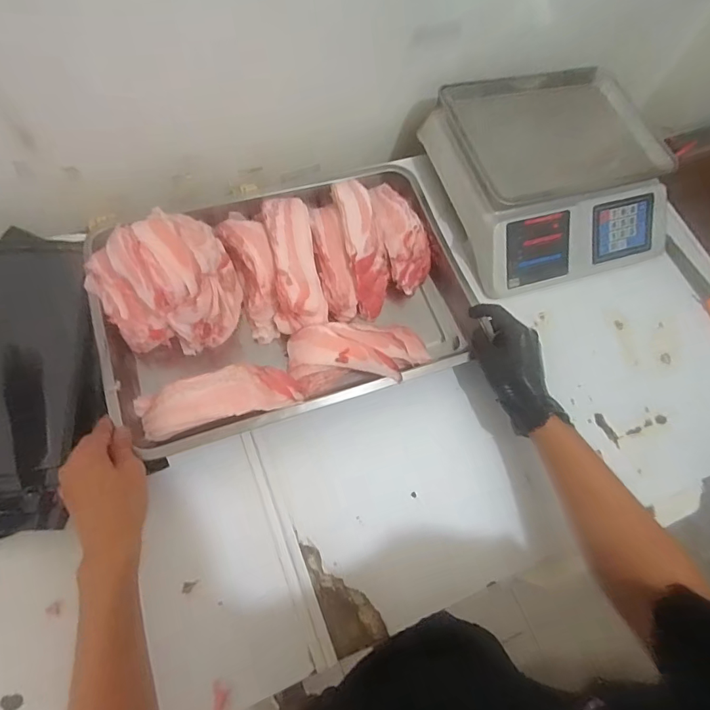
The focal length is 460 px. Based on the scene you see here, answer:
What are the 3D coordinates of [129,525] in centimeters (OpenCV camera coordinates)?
(-21.6, 16.4, 43.7)

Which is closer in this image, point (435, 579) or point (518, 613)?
point (435, 579)

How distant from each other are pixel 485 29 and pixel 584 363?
1.674 ft

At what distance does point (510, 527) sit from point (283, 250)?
465 mm

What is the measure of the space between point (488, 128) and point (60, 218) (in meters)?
0.66

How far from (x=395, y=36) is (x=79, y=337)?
611mm

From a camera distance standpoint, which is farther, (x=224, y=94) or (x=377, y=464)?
(x=224, y=94)

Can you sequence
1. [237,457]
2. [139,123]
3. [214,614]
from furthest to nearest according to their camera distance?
1. [139,123]
2. [237,457]
3. [214,614]

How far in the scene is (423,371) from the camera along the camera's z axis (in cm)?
62.5

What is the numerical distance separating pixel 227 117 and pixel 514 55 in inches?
18.02

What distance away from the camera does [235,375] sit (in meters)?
0.56

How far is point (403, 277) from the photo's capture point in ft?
2.14

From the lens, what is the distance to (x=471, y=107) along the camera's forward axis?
0.71m

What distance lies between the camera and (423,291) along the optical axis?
0.69 meters

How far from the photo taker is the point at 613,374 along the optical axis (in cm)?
67.6

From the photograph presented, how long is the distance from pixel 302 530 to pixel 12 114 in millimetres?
618

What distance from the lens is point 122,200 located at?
0.69 metres

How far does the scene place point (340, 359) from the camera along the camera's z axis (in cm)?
57.3

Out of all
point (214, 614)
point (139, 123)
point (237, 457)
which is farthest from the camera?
point (139, 123)

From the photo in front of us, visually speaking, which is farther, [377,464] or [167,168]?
[167,168]

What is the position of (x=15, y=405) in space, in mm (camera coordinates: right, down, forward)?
(-396, 59, 531)

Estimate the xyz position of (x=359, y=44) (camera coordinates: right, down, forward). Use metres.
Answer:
(0.007, -0.468, 0.685)

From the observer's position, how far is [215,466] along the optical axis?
574 millimetres
